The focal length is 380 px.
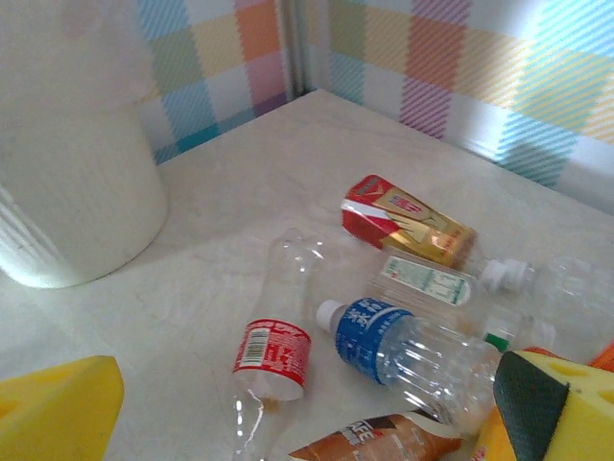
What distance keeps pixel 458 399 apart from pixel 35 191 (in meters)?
0.401

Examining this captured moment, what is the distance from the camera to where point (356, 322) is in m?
0.316

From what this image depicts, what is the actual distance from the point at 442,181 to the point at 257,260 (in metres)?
0.280

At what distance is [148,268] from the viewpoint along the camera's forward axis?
0.461 metres

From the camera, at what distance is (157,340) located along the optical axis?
15.33 inches

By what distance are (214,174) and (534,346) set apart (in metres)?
0.468

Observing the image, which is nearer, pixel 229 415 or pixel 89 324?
pixel 229 415

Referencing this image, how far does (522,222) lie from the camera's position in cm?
45.9

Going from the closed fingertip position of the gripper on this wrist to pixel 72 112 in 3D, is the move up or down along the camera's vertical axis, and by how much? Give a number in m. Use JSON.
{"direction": "up", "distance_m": 0.142}

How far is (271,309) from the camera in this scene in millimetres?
351

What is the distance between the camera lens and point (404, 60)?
583 millimetres

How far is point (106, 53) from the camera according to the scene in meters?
0.345

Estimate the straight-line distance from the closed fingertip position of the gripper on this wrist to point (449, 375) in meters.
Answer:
0.209

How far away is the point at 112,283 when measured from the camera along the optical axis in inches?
17.67

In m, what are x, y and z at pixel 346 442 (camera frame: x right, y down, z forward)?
(0.031, 0.147, 0.262)

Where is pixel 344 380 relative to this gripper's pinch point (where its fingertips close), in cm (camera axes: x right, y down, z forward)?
(3.7, 10.1, 25.0)

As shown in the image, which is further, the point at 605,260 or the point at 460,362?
the point at 605,260

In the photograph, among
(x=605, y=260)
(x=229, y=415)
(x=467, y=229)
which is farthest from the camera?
(x=605, y=260)

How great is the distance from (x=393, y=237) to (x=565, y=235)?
0.710 feet

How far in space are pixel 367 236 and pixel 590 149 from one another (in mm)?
288

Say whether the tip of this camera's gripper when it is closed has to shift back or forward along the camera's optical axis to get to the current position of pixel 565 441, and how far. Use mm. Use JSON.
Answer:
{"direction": "back", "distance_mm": 23}

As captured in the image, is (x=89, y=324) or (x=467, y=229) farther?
(x=89, y=324)

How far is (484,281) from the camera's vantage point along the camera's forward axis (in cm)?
35.9

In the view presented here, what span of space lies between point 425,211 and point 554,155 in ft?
0.744

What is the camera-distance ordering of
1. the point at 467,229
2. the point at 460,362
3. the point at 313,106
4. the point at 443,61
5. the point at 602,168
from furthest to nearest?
the point at 313,106 → the point at 443,61 → the point at 602,168 → the point at 467,229 → the point at 460,362

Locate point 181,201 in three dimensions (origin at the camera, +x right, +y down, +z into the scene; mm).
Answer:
(-175, -44, 547)

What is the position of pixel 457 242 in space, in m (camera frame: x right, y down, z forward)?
(0.150, 0.010, 0.365)
